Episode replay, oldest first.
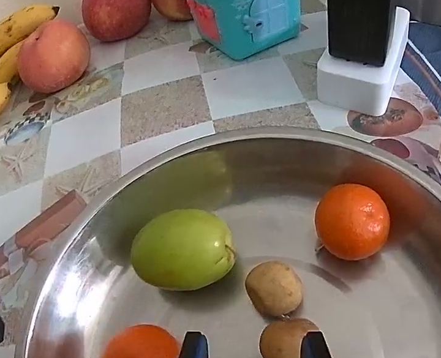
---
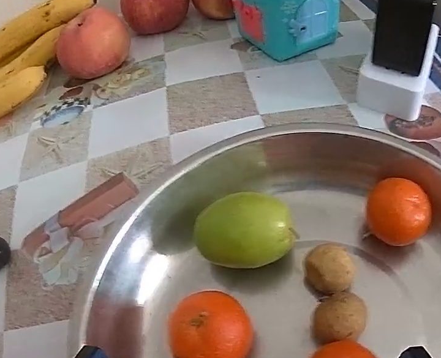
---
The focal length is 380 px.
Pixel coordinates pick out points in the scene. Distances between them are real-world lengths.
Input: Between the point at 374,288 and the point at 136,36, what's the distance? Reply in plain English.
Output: It's about 35.1 cm.
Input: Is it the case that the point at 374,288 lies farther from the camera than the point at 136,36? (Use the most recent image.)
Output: No.
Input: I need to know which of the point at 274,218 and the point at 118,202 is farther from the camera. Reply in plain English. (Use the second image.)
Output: I'd go with the point at 118,202.
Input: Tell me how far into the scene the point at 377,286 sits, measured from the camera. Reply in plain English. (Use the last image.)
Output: About 18.1 cm.
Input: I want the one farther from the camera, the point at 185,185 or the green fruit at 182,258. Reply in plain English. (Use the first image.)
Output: The point at 185,185 sits farther back.
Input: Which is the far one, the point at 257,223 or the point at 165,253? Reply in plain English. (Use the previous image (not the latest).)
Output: I think the point at 257,223.
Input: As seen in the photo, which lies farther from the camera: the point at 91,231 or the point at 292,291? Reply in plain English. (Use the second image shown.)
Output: I'd go with the point at 91,231.
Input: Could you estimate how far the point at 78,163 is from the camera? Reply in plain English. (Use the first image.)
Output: It's about 26.3 cm away.
